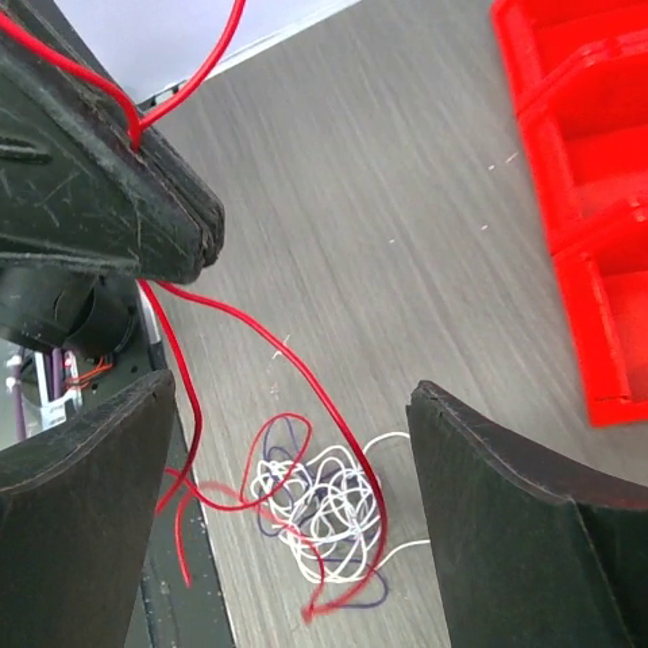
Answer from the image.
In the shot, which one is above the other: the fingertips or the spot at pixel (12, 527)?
the fingertips
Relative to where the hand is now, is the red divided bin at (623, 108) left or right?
right
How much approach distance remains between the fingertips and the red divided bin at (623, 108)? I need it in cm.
around 28.8 cm
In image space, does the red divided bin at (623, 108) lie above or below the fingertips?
above
